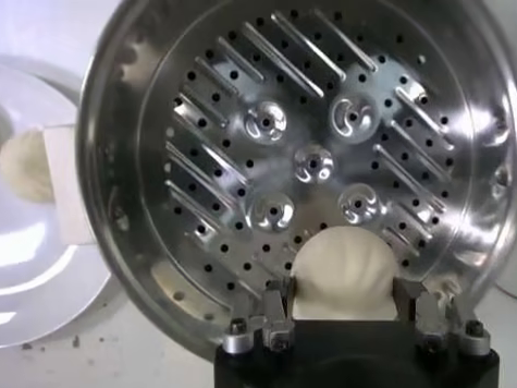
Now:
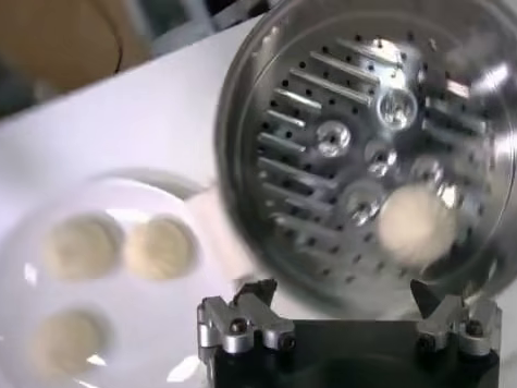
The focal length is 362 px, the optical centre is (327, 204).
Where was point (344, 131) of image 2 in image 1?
[281, 118]
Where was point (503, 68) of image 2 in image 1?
[486, 119]
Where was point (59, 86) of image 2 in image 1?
out of view
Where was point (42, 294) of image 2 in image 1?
out of view
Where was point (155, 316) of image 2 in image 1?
[21, 239]
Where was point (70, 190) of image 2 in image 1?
out of view
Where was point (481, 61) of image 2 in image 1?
[467, 100]
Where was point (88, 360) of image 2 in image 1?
out of view
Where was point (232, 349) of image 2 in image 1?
on the gripper
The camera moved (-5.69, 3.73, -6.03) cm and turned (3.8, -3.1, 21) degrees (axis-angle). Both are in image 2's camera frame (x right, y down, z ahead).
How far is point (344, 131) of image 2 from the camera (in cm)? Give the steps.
Same point in image 1: (281, 118)
Lens distortion: small
Without the rotation = (281, 118) rotated by (-3.8, 3.1, -21) degrees = (278, 161)
Disparity in x = 278 - 344 = -66 px
Pixels from centre = 278 - 327 = -49 px
Depth = (focal length * move right - pixels from centre * move ahead) / disparity = (362 * (-5.69) - (-49) * (-6.03)) / (-66) = (-2059.78 - 295.47) / (-66) = -2355.25 / (-66) = 35.7 cm
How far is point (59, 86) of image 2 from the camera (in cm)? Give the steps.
Same point in image 1: out of view, so can't triangulate
Estimated depth ≈ 122.8 cm
